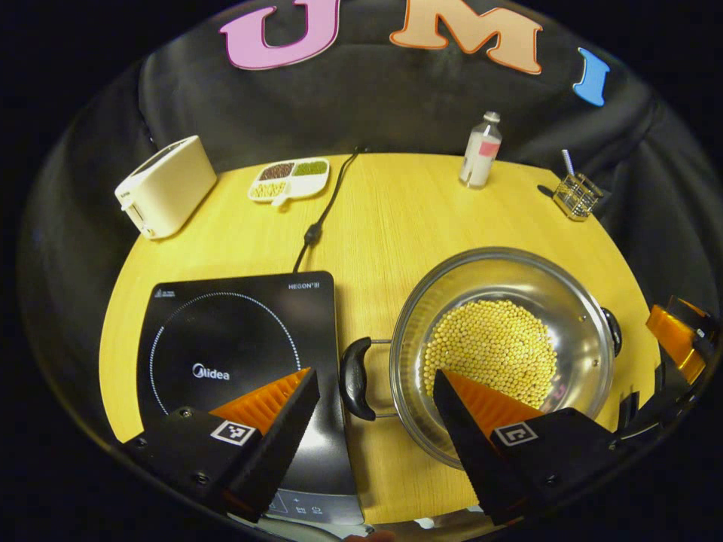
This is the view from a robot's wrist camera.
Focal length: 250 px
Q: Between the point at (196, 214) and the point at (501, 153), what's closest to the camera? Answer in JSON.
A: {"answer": "point at (196, 214)"}
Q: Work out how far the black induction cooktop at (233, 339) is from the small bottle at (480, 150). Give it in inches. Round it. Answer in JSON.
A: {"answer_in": 20}
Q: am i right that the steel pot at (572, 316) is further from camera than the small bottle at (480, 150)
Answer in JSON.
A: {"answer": false}
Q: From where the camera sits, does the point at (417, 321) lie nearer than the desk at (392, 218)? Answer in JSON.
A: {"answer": true}
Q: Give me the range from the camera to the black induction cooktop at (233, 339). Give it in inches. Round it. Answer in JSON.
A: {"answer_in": 8}
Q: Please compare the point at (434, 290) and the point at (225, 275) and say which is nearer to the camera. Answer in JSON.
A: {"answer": "point at (434, 290)"}
